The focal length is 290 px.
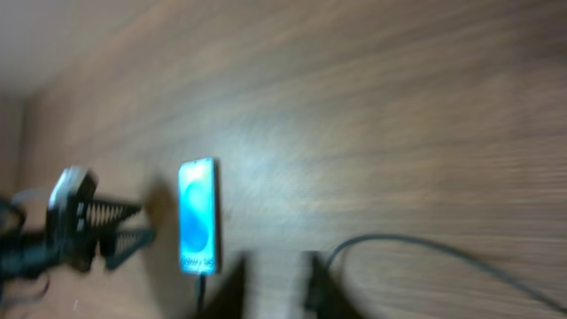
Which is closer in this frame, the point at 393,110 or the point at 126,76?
the point at 393,110

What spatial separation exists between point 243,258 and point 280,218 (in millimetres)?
71

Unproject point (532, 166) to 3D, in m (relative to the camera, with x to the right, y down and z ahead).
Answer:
(0.184, 0.005, 0.208)

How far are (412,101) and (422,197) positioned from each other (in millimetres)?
86

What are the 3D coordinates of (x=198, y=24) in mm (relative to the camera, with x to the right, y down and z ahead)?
(-125, -206, 438)

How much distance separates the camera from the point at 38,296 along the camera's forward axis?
63.1 centimetres

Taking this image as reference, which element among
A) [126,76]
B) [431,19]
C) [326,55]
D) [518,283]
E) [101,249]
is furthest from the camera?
[126,76]

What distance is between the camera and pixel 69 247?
0.31 metres

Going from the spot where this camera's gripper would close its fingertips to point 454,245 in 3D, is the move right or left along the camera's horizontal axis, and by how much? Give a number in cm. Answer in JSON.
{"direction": "right", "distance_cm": 14.0}

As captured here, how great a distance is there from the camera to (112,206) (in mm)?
345

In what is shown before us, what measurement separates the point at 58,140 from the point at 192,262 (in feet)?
1.78

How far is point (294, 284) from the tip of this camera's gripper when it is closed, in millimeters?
228

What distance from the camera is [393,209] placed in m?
0.26

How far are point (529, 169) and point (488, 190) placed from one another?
0.03 metres

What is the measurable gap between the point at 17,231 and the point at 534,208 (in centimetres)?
52.4

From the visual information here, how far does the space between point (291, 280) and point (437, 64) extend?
0.25m

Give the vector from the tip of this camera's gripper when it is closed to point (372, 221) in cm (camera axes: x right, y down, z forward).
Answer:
(8.5, 2.3, 17.1)

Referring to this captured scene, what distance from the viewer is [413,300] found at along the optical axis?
9.43 inches

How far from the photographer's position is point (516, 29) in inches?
8.78

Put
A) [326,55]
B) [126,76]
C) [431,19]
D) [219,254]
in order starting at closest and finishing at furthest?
[431,19] → [326,55] → [219,254] → [126,76]

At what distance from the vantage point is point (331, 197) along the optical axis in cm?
29.0

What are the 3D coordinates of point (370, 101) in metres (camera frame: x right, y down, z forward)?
(0.088, -0.056, 0.280)

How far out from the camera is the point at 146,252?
443 millimetres

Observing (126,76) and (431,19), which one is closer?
(431,19)

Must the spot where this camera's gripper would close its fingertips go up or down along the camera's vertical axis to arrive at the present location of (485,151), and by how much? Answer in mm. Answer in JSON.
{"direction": "up", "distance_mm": 41}

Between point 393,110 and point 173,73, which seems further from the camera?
point 173,73

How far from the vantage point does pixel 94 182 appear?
16.59 inches
